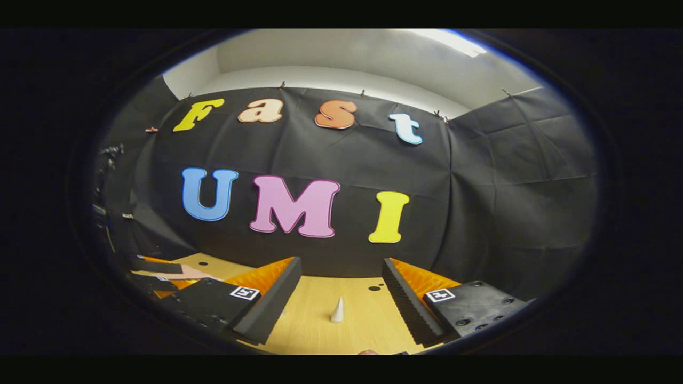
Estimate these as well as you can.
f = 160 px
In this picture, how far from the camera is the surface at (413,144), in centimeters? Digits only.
76.1
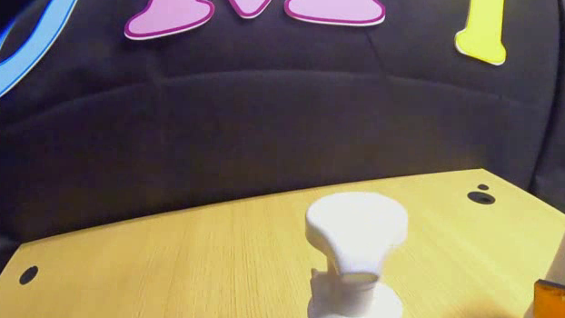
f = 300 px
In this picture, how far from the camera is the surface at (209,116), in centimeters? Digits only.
42.2
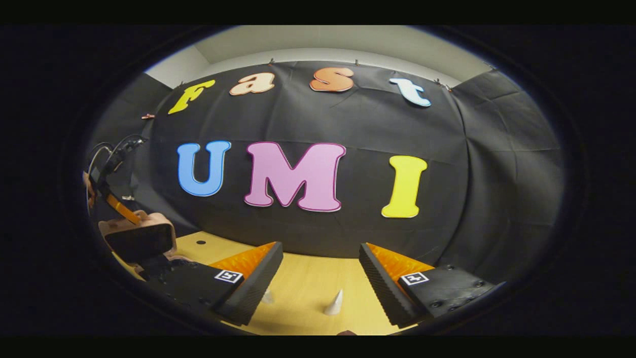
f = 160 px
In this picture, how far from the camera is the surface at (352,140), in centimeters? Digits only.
56.0
